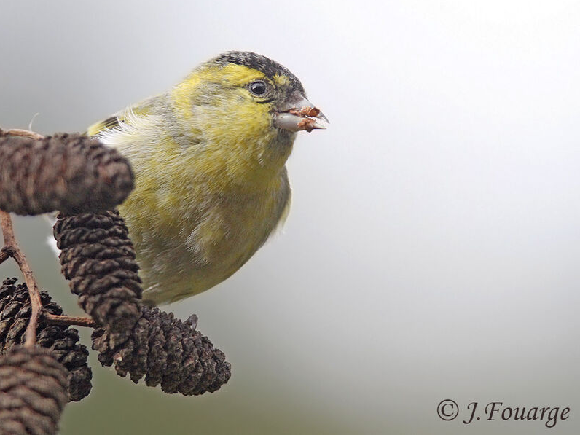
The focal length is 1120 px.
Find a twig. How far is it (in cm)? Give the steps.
Position in the image: (25, 275)
Edges: (3, 210), (34, 343)
Span in pixels = sqrt((34 - 3)^2 + (343 - 210)^2) = 137 px
Physical span ≈ 1.9 cm
Distance from the camera = focal length * physical span / span in pixels = 1120 * 1.9 / 137 = 15.5 cm
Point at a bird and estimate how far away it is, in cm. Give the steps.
Position in the image: (209, 169)
Edges: (149, 304), (261, 55)
Span in pixels = sqrt((261 - 149)^2 + (304 - 55)^2) = 273 px
Physical span ≈ 5.4 cm
Distance from the camera = focal length * physical span / span in pixels = 1120 * 5.4 / 273 = 22.2 cm
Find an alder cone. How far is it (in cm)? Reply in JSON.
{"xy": [53, 175], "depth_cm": 14.4}
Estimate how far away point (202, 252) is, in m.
0.218
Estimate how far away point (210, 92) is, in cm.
23.2
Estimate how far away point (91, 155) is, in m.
0.145
